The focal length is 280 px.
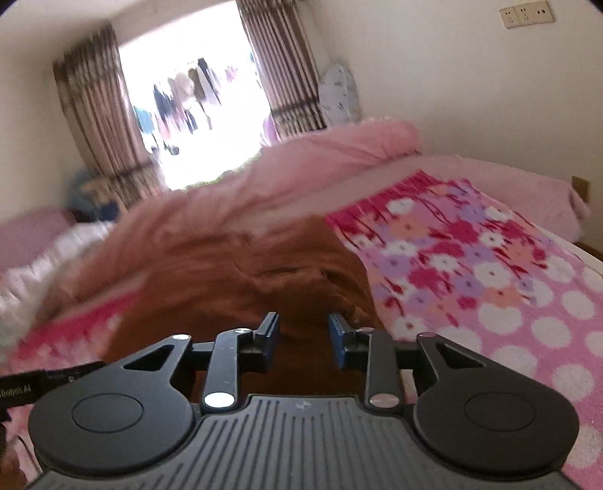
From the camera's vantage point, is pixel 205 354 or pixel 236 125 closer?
pixel 205 354

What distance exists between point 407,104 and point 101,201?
2.557 meters

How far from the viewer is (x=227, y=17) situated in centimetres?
200.0

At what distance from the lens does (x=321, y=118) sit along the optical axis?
2.306 m

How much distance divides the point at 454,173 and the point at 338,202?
28.4 cm

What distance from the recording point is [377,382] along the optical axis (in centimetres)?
6.4

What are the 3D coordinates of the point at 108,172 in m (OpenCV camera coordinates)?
(-1.768, -0.730, 2.038)

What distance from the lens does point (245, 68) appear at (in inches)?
96.86

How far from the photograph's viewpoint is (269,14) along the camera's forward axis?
1866 millimetres

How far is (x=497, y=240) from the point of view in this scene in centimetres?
30.9

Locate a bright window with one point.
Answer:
(189, 113)

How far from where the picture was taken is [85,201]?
1.959 m

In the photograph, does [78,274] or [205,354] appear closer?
[205,354]

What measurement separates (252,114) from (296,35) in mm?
968

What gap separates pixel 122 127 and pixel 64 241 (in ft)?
3.929

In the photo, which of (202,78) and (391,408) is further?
(202,78)

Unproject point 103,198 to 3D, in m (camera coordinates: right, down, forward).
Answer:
(-1.784, -0.482, 2.021)

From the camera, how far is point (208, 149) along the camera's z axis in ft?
9.391
